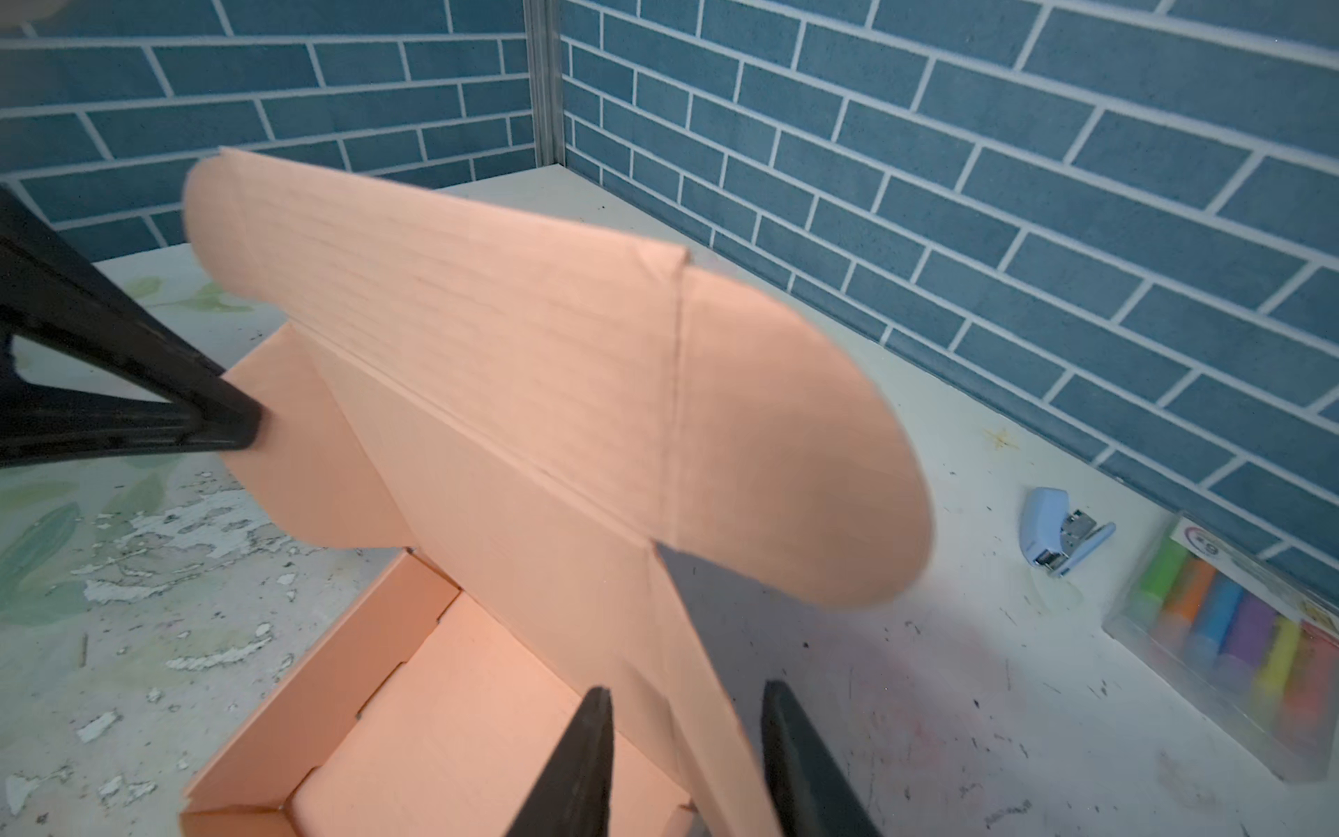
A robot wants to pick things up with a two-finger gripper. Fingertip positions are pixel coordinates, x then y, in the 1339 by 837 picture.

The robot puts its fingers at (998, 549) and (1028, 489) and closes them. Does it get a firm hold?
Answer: No

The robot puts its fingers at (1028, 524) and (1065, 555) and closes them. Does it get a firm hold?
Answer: No

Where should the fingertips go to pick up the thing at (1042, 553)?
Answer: [[1006, 503], [1091, 579]]

